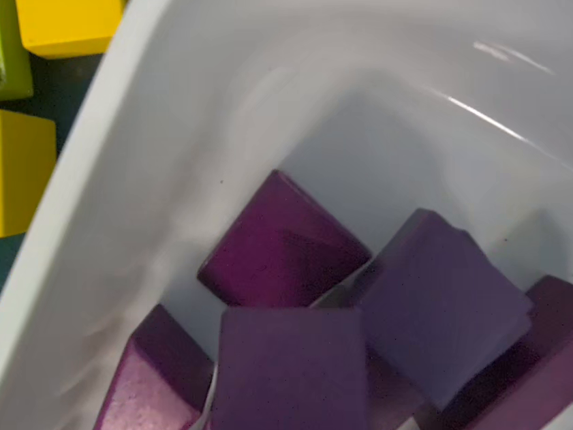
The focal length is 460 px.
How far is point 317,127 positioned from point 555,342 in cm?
8.5

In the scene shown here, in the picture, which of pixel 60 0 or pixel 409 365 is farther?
pixel 60 0

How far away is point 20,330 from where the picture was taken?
8.1 cm

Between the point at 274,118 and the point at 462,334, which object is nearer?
the point at 462,334

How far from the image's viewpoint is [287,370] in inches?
3.38

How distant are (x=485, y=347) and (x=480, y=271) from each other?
0.052 ft

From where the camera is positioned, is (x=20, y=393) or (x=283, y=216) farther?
(x=283, y=216)

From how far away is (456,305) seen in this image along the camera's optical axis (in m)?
0.101

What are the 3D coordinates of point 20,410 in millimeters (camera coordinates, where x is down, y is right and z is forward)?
(38, -56, 95)

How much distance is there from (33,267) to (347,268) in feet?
0.224

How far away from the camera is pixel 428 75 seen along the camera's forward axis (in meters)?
0.138

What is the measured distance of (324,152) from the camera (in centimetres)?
14.3

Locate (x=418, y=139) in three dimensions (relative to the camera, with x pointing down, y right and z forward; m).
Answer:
(-0.022, 0.040, 0.142)

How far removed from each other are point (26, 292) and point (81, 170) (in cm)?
2.2

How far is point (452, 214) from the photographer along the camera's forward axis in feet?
0.471

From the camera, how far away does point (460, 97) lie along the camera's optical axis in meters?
0.140

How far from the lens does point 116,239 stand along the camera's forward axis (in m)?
0.105

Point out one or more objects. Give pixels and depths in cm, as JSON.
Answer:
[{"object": "purple bricks", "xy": [283, 249], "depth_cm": 11.7}, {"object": "dark-purple oblong painted block", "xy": [289, 399], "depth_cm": 8.4}]
